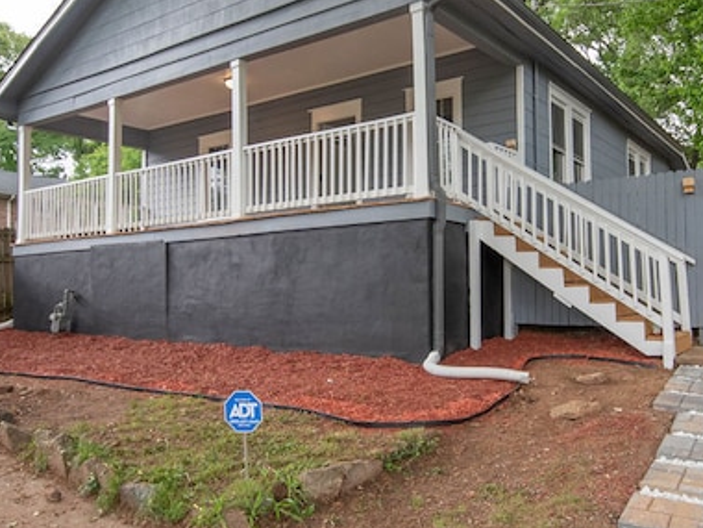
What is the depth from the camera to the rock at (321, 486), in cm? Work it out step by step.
Edge pixels: (299, 483), (344, 483)
True size parallel to the image plane ≈ 24.1 cm
Size in the image = 344 − 299 = 45 px
Focal length ≈ 570 px
Distance from the camera = focal length × true size / size in the image = 570 × 24.1 / 45 = 305.3 cm
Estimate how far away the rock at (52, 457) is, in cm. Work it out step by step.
Edge pixels: (45, 429), (61, 479)
True size parallel to the image plane ≈ 34.2 cm
Size in the image = √((61 − 45)² + (479 − 429)²) = 52 px
Distance from the camera = focal length × true size / size in the image = 570 × 34.2 / 52 = 374.9 cm
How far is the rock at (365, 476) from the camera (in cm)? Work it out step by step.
Edge pixels: (343, 484), (383, 468)
True size parallel to the image plane ≈ 24.7 cm
Size in the image = √((383 − 343)² + (484 − 468)²) = 43 px
Distance from the camera = focal length × true size / size in the image = 570 × 24.7 / 43 = 327.4 cm
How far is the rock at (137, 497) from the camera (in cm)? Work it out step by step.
Edge pixels: (118, 493), (156, 493)
True size parallel to the image plane ≈ 20.5 cm
Size in the image = 156 − 118 = 38 px
Distance from the camera = focal length × true size / size in the image = 570 × 20.5 / 38 = 307.5 cm
